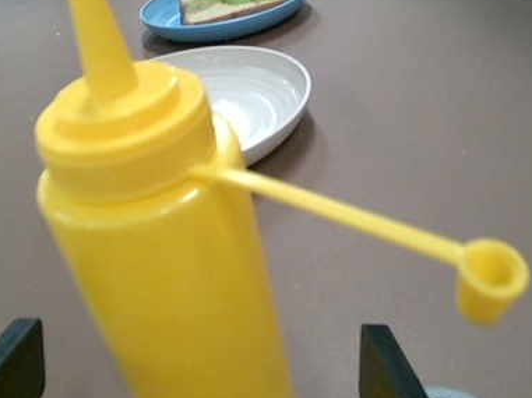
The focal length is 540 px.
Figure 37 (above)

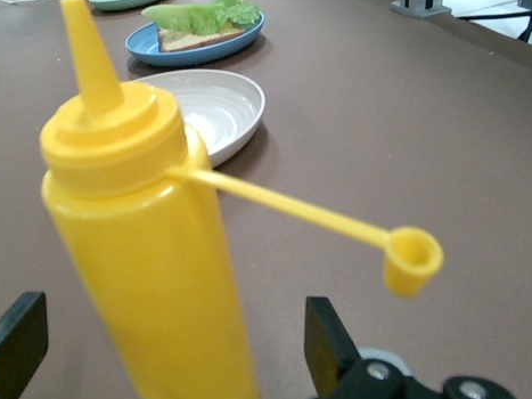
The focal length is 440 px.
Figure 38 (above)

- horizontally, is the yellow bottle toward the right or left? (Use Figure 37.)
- left
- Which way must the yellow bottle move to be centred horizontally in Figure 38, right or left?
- right
